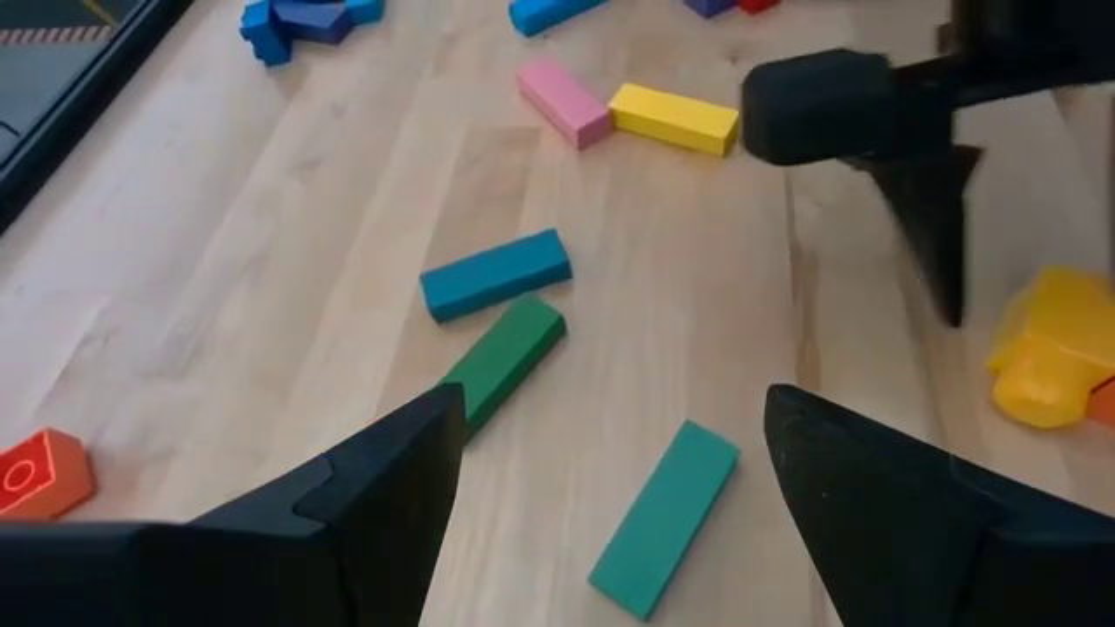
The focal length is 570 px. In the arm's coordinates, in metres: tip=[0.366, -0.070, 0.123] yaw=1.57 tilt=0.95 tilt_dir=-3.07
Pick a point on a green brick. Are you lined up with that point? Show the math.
Green brick: pixel (645, 551)
Spot straight below the gripper: (623, 548)
Offset right in the image ≈ 0.007 m
Offset up in the image ≈ -0.002 m
Image right, in the arm's axes = (cos(yaw), sin(yaw)) = (cos(1.57), sin(1.57)) = (0.001, 1.000)
Image up, in the arm's axes = (-sin(yaw), cos(yaw)) = (-1.000, 0.001)
Move = offset right × image right + offset up × image up = 0.007 × (0.001, 1.000) + (-0.002) × (-1.000, 0.001) = (0.002, 0.007) m
Target = tip + move = (0.366, -0.070) + (0.002, 0.007) = (0.368, -0.063) m
Distance to move = √(0.002² + 0.007²) = 0.007 m
Lined up (within 0.02 m)? 0.007 < 0.02, so yes
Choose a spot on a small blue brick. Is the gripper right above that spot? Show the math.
Small blue brick: pixel (520, 267)
Spot straight below the gripper: (623, 548)
Offset right in the image ≈ -0.043 m
Offset up in the image ≈ 0.130 m
Image right, in the arm's axes = (cos(yaw), sin(yaw)) = (cos(1.57), sin(1.57)) = (0.001, 1.000)
Image up, in the arm's axes = (-sin(yaw), cos(yaw)) = (-1.000, 0.001)
Move = offset right × image right + offset up × image up = -0.043 × (0.001, 1.000) + 0.130 × (-1.000, 0.001) = (-0.130, -0.043) m
Target = tip + move = (0.366, -0.070) + (-0.130, -0.043) = (0.236, -0.113) m
Distance to move = √((-0.130)² + (-0.043)²) = 0.137 m
Lined up (within 0.02 m)? 0.137 ≥ 0.02, so no
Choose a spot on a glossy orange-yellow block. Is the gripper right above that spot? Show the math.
Glossy orange-yellow block: pixel (1051, 364)
Spot straight below the gripper: (623, 548)
Offset right in the image ≈ 0.158 m
Offset up in the image ≈ 0.054 m
Image right, in the arm's axes = (cos(yaw), sin(yaw)) = (cos(1.57), sin(1.57)) = (0.001, 1.000)
Image up, in the arm's axes = (-sin(yaw), cos(yaw)) = (-1.000, 0.001)
Move = offset right × image right + offset up × image up = 0.158 × (0.001, 1.000) + 0.054 × (-1.000, 0.001) = (-0.054, 0.158) m
Target = tip + move = (0.366, -0.070) + (-0.054, 0.158) = (0.312, 0.088) m
Distance to move = √((-0.054)² + 0.158²) = 0.167 m
Lined up (within 0.02 m)? 0.167 ≥ 0.02, so no
